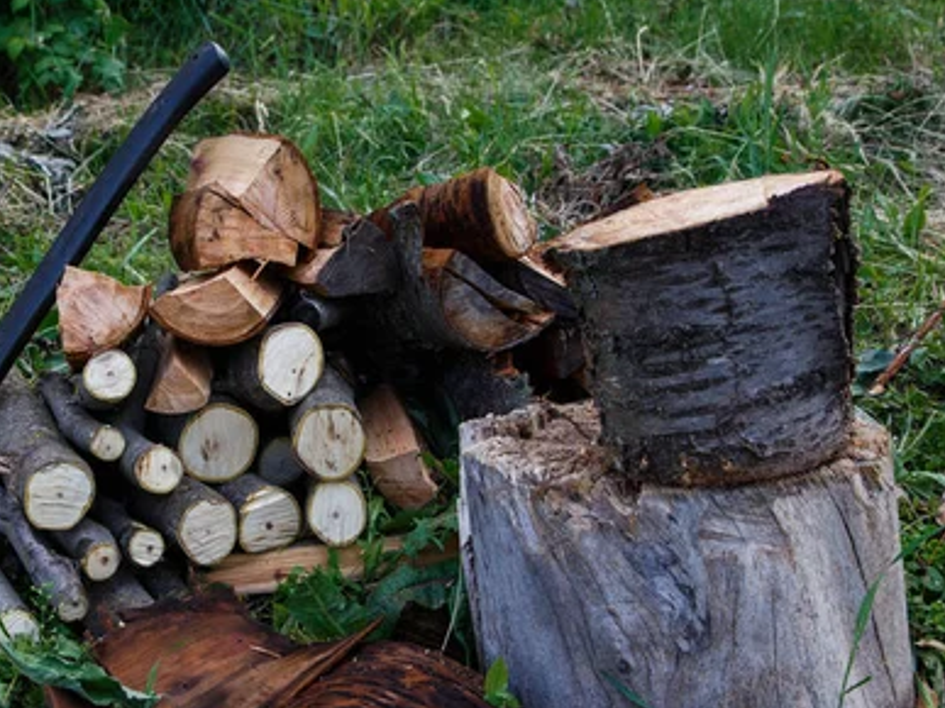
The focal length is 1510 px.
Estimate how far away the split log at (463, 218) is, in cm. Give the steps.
Opposite edges: (378, 209), (534, 248)
Actual size ≈ 36.1 cm
Apparent size = √((534 - 378)² + (248 - 209)²) = 161 px
Depth = focal length · actual size / apparent size = 1510 · 36.1 / 161 = 338.6 cm
